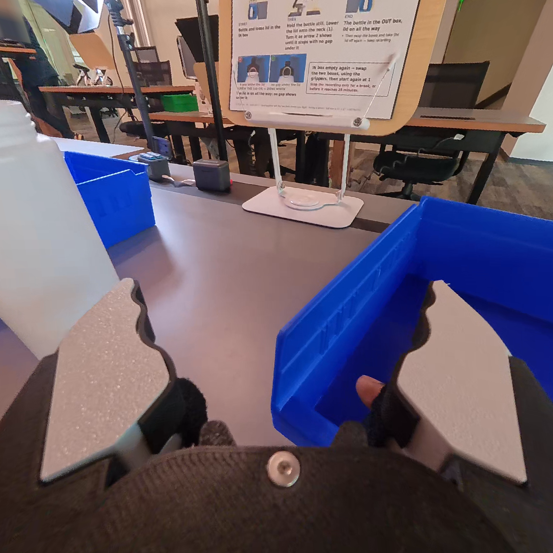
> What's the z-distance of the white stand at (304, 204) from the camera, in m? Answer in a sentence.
As far as I can tell, the white stand at (304, 204) is 0.5 m from the camera.
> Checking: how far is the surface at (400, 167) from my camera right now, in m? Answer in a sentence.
The distance from the camera to the surface at (400, 167) is 1.6 m.
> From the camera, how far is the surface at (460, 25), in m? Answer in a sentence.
The range from the camera to the surface at (460, 25) is 4.9 m.
